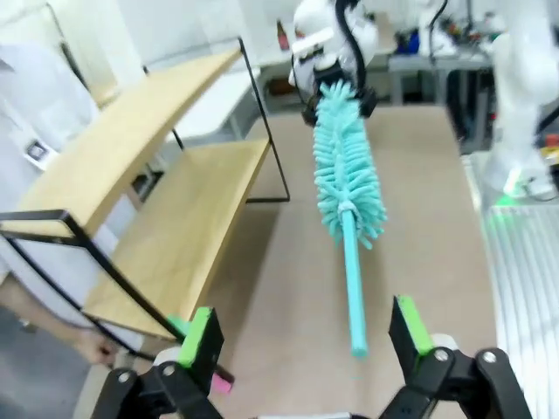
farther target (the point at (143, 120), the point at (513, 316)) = point at (513, 316)
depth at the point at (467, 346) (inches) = 14.9
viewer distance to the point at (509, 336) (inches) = 18.8
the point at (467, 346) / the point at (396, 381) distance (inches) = 4.6
